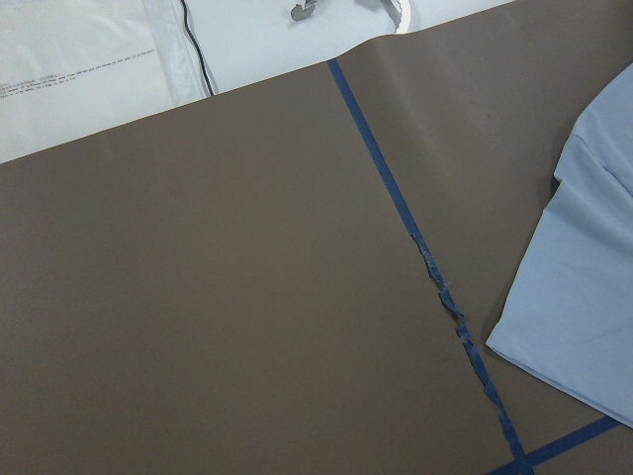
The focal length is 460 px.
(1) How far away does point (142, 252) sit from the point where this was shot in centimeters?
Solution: 40.1 centimetres
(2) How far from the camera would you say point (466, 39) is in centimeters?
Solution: 47.7 centimetres
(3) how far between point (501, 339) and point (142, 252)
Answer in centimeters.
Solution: 31.3 centimetres
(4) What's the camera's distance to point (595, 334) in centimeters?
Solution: 38.8 centimetres
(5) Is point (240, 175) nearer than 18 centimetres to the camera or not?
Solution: Nope
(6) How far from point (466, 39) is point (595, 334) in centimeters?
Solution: 31.3 centimetres
